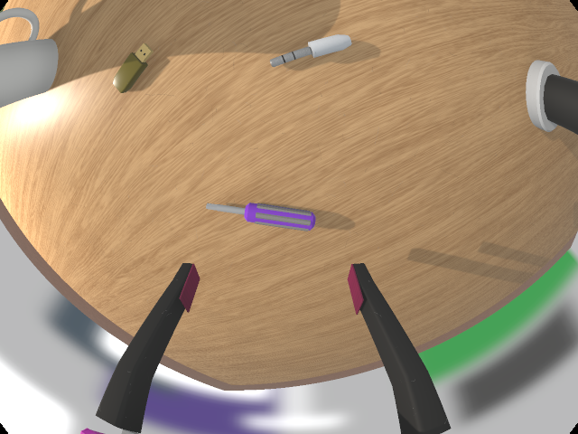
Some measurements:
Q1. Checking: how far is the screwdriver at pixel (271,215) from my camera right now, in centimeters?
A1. 18.6 centimeters

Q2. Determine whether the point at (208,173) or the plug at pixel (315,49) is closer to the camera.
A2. The plug at pixel (315,49)

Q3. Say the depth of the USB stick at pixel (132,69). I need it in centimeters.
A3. 11.6 centimeters

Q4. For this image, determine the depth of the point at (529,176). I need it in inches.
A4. 6.7 inches

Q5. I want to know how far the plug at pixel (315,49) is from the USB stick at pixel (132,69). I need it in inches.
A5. 5.6 inches

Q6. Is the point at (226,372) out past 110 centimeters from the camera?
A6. No

